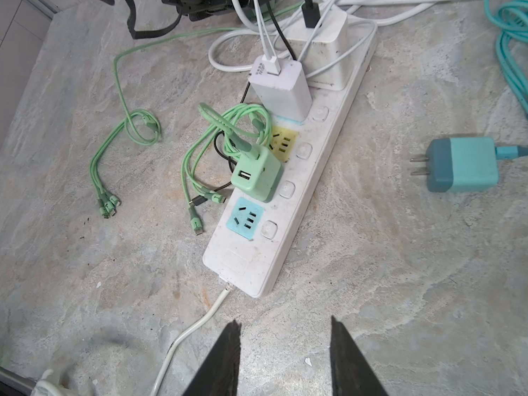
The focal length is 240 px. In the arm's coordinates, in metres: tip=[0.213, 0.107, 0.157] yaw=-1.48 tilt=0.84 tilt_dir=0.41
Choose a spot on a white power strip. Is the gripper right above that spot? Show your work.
White power strip: pixel (247, 262)
Where the gripper would land: (333, 306)
Offset right in the image: about -0.078 m
Offset up in the image: about 0.038 m
Image right, in the arm's axes = (cos(yaw), sin(yaw)) = (cos(-1.48), sin(-1.48)) = (0.091, -0.996)
Image up, in the arm's axes = (-sin(yaw), cos(yaw)) = (0.996, 0.091)
Move = offset right * image right + offset up * image up = -0.078 * (0.091, -0.996) + 0.038 * (0.996, 0.091) = (0.031, 0.081) m
Goal = tip + move = (0.213, 0.107) + (0.031, 0.081) = (0.244, 0.188) m
Length of the move = sqrt(0.031^2 + 0.081^2) = 0.087 m
Lined up (within 0.02 m)? 0.087 >= 0.02, so no
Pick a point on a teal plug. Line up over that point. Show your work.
Teal plug: pixel (464, 164)
Where the gripper would land: (333, 306)
Offset right in the image: about 0.121 m
Offset up in the image: about 0.106 m
Image right, in the arm's axes = (cos(yaw), sin(yaw)) = (cos(-1.48), sin(-1.48)) = (0.091, -0.996)
Image up, in the arm's axes = (-sin(yaw), cos(yaw)) = (0.996, 0.091)
Move = offset right * image right + offset up * image up = 0.121 * (0.091, -0.996) + 0.106 * (0.996, 0.091) = (0.117, -0.111) m
Goal = tip + move = (0.213, 0.107) + (0.117, -0.111) = (0.330, -0.004) m
Length of the move = sqrt(0.117^2 + (-0.111)^2) = 0.161 m
Lined up already (within 0.02 m)? 0.161 >= 0.02, so no
